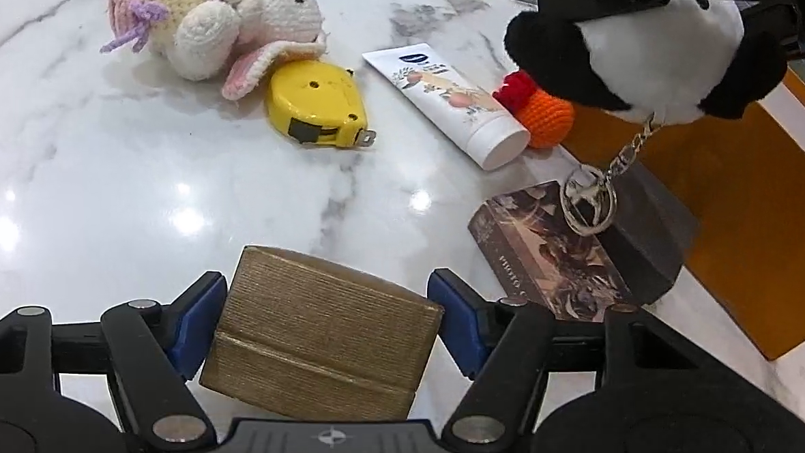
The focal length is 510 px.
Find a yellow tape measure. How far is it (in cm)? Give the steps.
Location: (316, 106)
Edge pixels: (265, 104), (363, 104)
Size in pixels = 363 - 265 = 98 px
Actual size ≈ 5.1 cm
Distance = focal length · actual size / size in pixels = 510 · 5.1 / 98 = 26.5 cm
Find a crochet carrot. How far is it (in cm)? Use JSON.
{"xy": [545, 109], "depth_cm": 28.8}
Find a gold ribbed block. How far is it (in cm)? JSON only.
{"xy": [323, 344], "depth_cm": 12.1}
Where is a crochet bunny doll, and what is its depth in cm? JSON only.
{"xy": [221, 17], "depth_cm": 23.1}
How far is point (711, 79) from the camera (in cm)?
13.5
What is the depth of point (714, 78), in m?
0.14
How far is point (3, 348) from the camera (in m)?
0.08
